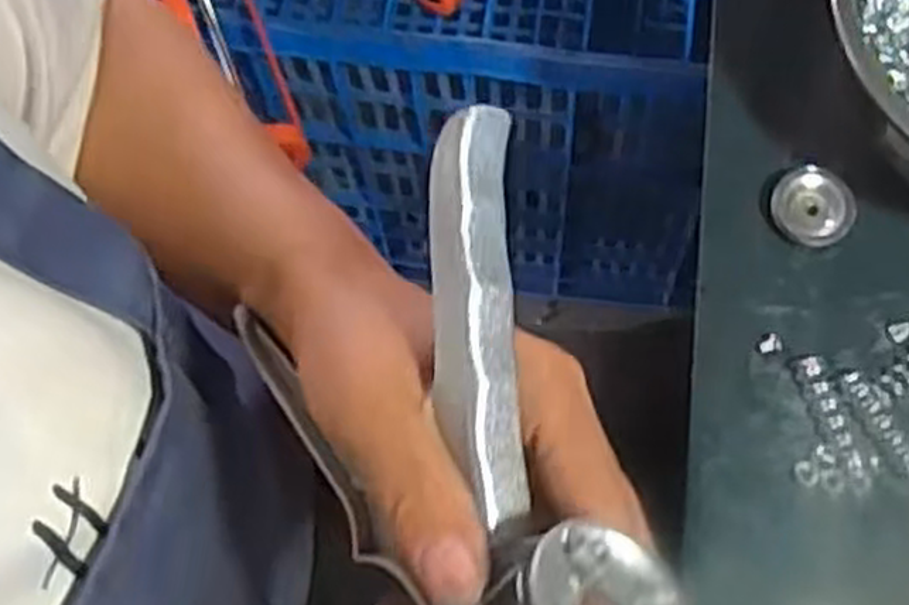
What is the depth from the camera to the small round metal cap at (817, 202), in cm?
45.9
